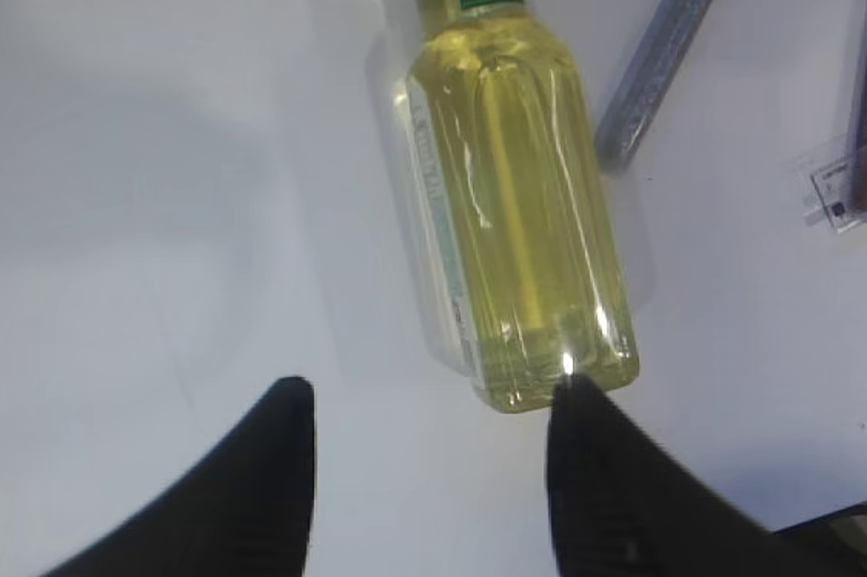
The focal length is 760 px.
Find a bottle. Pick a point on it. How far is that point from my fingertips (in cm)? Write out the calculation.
Where the fingertips would meet: pixel (433, 428), depth ≈ 12.0 cm
Bottle: pixel (502, 145), depth ≈ 26.7 cm
Ahead = object depth - fingertip depth = 26.7 - 12.0 = 14.7 cm
Right of the fingertips ≈ 2.7 cm
Down from the fingertips ≈ -6.1 cm
Total distance = √(ahead² + right² + down²) = √(14.7² + 2.7² + (-6.1)²) = 16.1 cm
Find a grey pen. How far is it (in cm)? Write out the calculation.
Position in the image: (676, 23)
Edge pixels: (654, 23), (691, 42)
Apparent span = √((691 - 654)² + (42 - 23)²) = 42 px
Actual span ≈ 1.8 cm
Depth = focal length · actual span / apparent span = 760 · 1.8 / 42 = 32.6 cm
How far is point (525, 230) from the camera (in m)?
0.27
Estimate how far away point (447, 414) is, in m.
0.32
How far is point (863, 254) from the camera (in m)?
0.34
